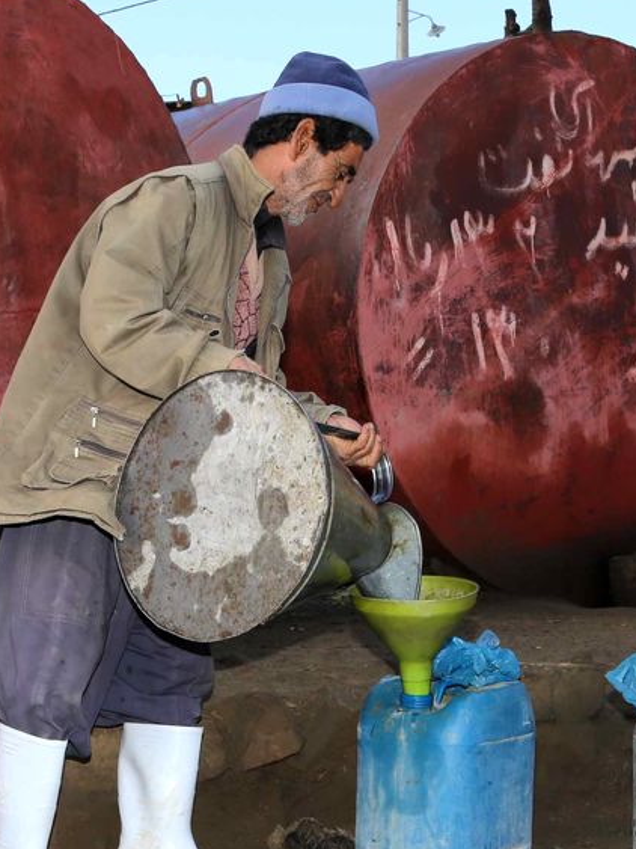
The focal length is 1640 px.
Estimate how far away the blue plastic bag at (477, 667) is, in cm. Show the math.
Endpoints: (432, 688), (520, 661)
True size ≈ 18.9 cm
Apparent size = √((520 − 432)² + (688 − 661)²) = 92 px
Distance from the camera = focal length × true size ÷ apparent size = 1640 × 18.9 ÷ 92 = 336.9 cm
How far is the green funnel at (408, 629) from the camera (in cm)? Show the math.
Endpoints: (353, 600), (477, 600)
True size ≈ 24.5 cm
Apparent size = 477 − 353 = 124 px
Distance from the camera = focal length × true size ÷ apparent size = 1640 × 24.5 ÷ 124 = 324.0 cm
